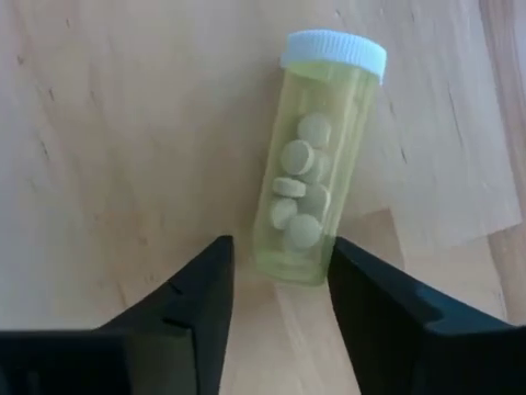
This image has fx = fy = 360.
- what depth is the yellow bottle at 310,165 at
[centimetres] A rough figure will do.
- 9 cm
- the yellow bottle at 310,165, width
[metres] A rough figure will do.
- 0.02 m
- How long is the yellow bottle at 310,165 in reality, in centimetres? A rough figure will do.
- 6 cm
